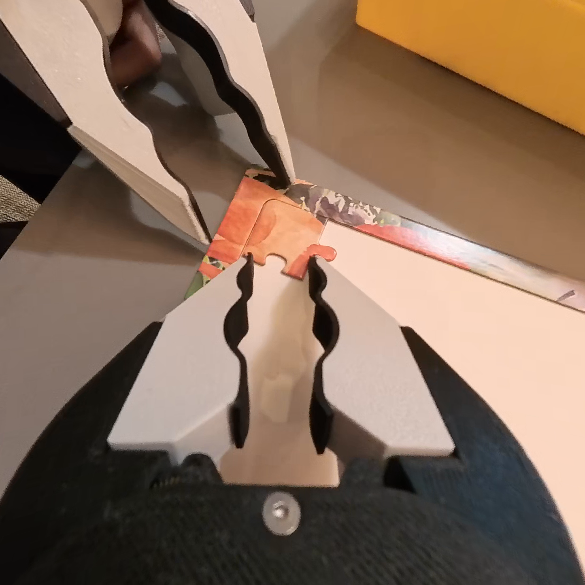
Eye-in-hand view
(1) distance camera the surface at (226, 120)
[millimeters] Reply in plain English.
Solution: Around 176 millimeters.
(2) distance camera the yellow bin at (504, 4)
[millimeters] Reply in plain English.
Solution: Around 143 millimeters.
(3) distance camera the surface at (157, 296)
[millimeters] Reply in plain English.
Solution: Around 152 millimeters.
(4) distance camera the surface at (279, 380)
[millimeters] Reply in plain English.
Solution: Around 144 millimeters.
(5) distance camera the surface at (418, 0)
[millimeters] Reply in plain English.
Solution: Around 161 millimeters.
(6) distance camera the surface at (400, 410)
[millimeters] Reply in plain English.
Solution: Around 71 millimeters.
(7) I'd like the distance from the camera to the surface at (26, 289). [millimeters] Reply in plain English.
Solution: Around 151 millimeters.
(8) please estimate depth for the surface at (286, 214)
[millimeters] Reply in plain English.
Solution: 163 millimeters from the camera.
